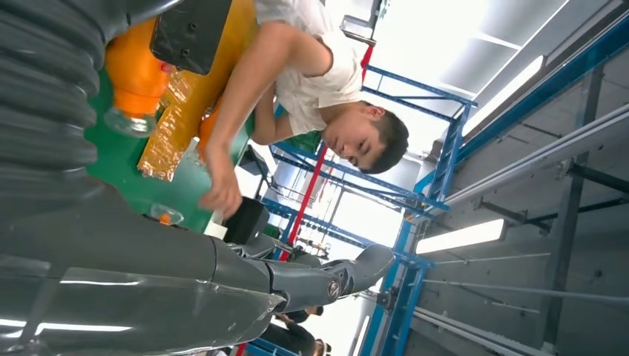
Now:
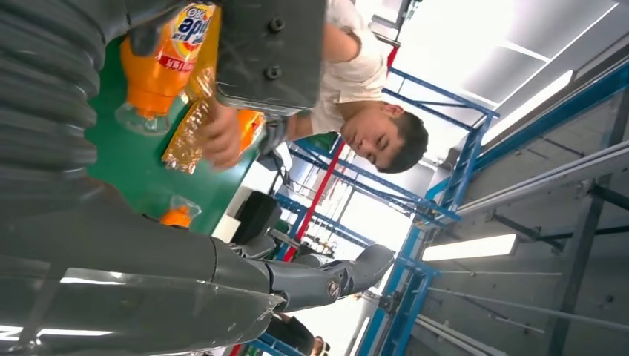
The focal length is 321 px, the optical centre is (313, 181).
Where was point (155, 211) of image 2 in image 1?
hidden
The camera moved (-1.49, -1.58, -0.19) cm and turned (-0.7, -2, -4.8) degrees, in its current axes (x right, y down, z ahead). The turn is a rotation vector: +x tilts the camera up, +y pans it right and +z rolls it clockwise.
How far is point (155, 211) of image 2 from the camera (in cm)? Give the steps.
In image 1: hidden, so can't triangulate
Depth by eye ≈ 60.1 cm
